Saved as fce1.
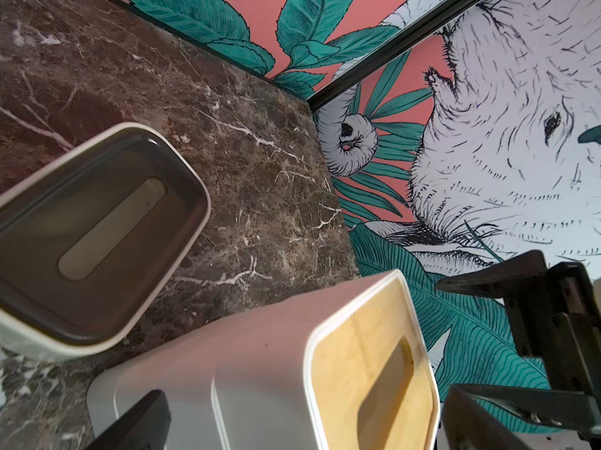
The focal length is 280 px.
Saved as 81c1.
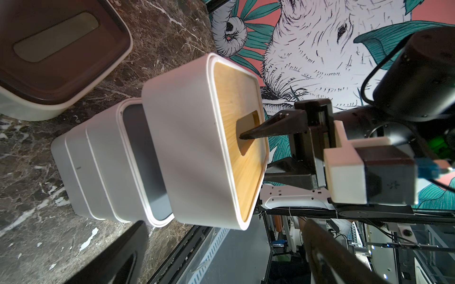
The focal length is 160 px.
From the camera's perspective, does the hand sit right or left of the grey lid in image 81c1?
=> Right
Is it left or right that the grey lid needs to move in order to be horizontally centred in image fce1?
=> Right
